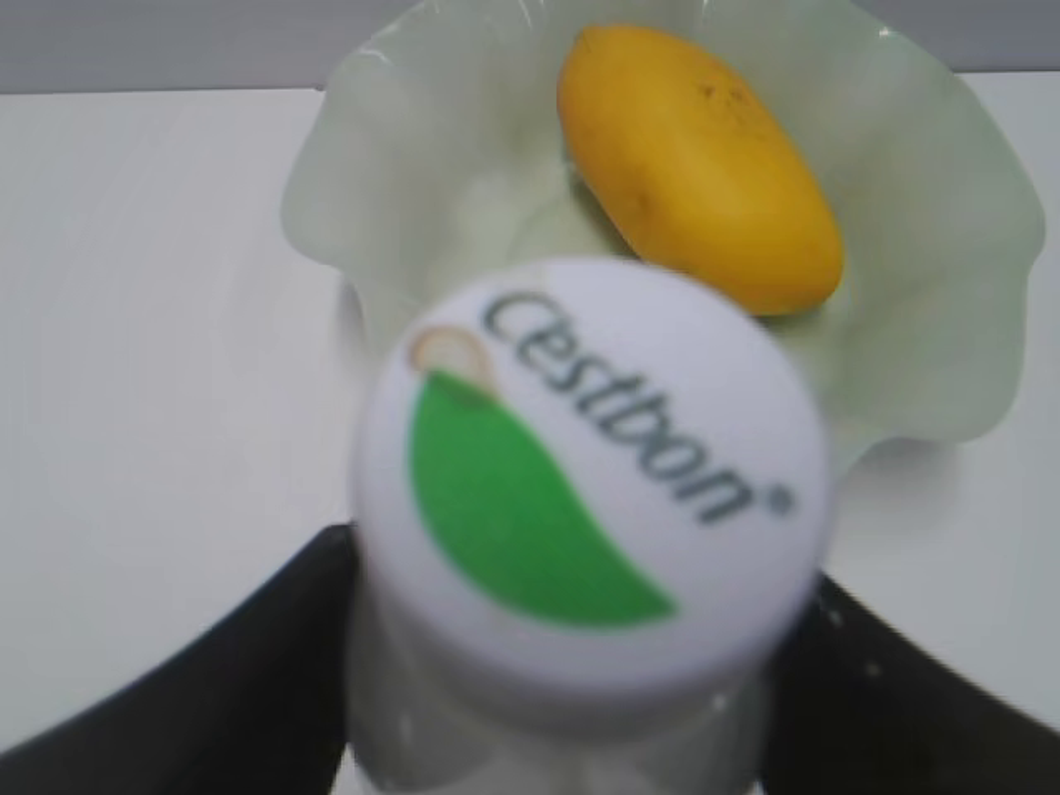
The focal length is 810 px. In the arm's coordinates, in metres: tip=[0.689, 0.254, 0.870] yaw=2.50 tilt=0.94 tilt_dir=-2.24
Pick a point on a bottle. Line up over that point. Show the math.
Bottle: at (641, 547)
Where the gripper would land: (549, 608)
Gap right in the picture ≈ 0.006 m
Gap up in the picture ≈ -0.009 m, ignoring height (the point only appears above the landing spot because of the viewpoint)
Picture right, in the arm's axes = (cos(yaw), sin(yaw)) = (cos(2.50), sin(2.50)) = (-0.801, 0.598)
Picture up, in the arm's axes = (-sin(yaw), cos(yaw)) = (-0.598, -0.801)
Move = gap right * picture right + gap up * picture up = 0.006 * (-0.801, 0.598) + (-0.009) * (-0.598, -0.801) = (0.001, 0.011) m
Goal = tip + move = (0.689, 0.254) + (0.001, 0.011) = (0.690, 0.265) m
Distance to move = sqrt(0.001^2 + 0.011^2) = 0.011 m
Lined up already (within 0.02 m)? 0.011 < 0.02, so yes
